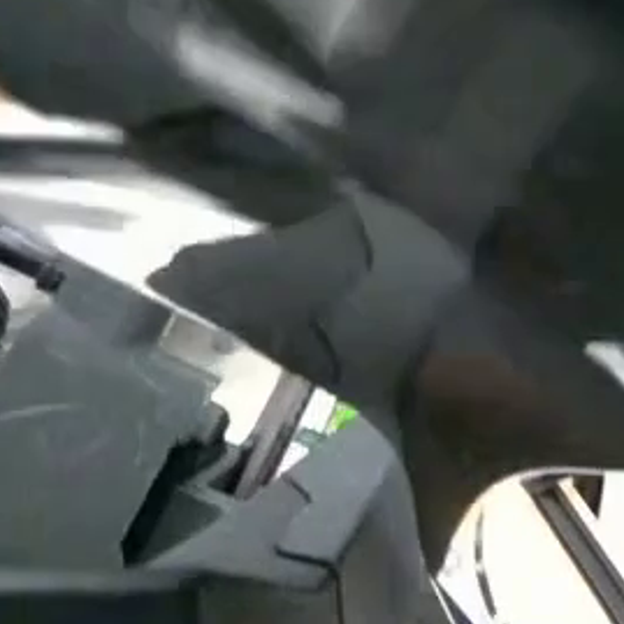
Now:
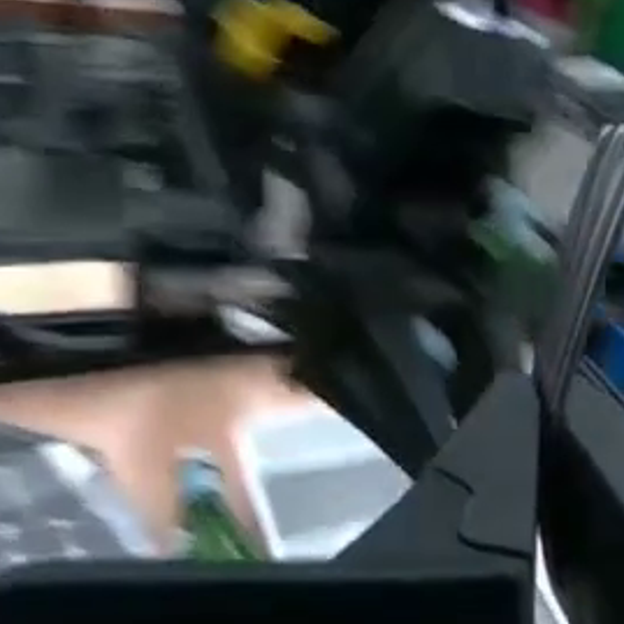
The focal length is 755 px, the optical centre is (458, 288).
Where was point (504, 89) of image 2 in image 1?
moved
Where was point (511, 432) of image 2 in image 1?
on the gripper
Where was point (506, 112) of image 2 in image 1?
moved
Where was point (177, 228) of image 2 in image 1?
moved
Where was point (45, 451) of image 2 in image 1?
out of view
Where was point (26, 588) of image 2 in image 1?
on the gripper
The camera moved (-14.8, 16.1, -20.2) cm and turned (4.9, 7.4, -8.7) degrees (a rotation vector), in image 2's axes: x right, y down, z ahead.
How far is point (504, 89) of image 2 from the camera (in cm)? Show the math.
Same point in image 1: it moved, so can't triangulate
Depth ~ 22.8 cm
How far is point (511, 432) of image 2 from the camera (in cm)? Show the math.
Same point in image 1: it moves with the camera, so can't triangulate
Depth ~ 8.4 cm
